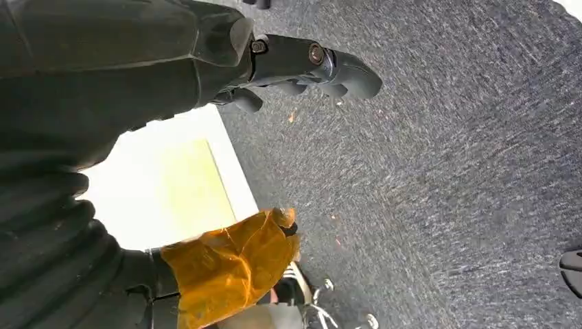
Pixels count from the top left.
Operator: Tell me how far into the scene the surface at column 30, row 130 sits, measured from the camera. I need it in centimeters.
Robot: about 16.3 cm
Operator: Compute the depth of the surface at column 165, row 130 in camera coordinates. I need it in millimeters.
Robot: about 1547 mm
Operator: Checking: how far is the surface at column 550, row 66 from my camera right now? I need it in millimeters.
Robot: about 427 mm
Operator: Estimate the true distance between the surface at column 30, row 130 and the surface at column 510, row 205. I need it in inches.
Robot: about 25.4 in
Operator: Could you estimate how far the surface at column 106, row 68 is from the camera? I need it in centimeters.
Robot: about 17.4 cm
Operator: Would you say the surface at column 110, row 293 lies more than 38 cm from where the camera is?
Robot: nope
